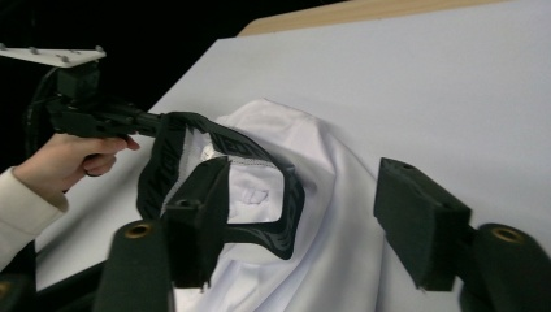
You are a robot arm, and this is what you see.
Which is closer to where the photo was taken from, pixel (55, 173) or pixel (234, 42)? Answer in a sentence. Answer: Pixel (55, 173) is nearer the lens.
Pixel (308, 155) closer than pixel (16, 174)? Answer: Yep.
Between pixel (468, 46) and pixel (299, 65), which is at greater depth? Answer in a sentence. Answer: Pixel (299, 65) is the farther one.
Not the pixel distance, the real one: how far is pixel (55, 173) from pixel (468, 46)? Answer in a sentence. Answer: It comes to 0.457 m.
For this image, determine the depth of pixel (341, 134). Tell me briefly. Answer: Approximately 0.241 m.
